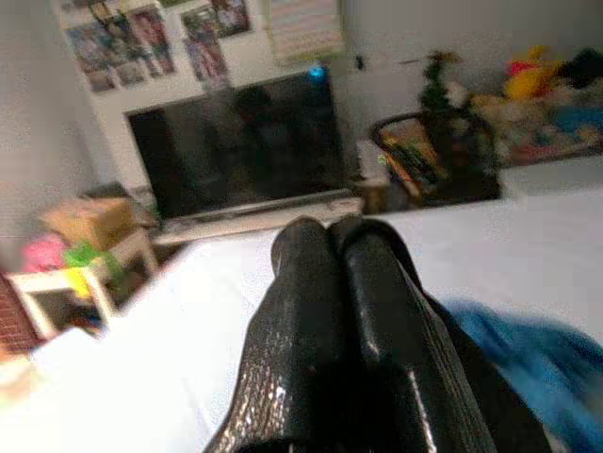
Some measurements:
Operator: Which is further off, pixel (143, 379) or pixel (306, 221)?
Robot: Of pixel (143, 379) and pixel (306, 221), the one sitting further away is pixel (143, 379).
Operator: Work out how far pixel (163, 302) is from the camera's viewpoint. A rough figure will do.
Robot: From the viewpoint of this photo, pixel (163, 302) is 570 millimeters away.
Operator: ok so pixel (466, 347) and pixel (32, 430), which one is further away from the camera in this shot
Robot: Of pixel (466, 347) and pixel (32, 430), the more distant from the viewpoint is pixel (32, 430).
Operator: distance from camera to pixel (556, 338)? A rough figure will do.
Robot: In this image, the depth of pixel (556, 338) is roughly 256 millimeters.
Operator: Could you work out the distance between pixel (466, 347) and pixel (143, 379)? A rough figure will do.
Robot: From pixel (466, 347) to pixel (143, 379) it is 420 millimeters.
Operator: I need the actual distance from pixel (556, 338) to pixel (243, 295), not the on-screen one. A rough figure will do.
Robot: The Euclidean distance from pixel (556, 338) to pixel (243, 295) measures 377 millimeters.
Operator: So how far away from us is pixel (243, 295) in this picture? A rough figure will do.
Robot: The depth of pixel (243, 295) is 534 millimeters.
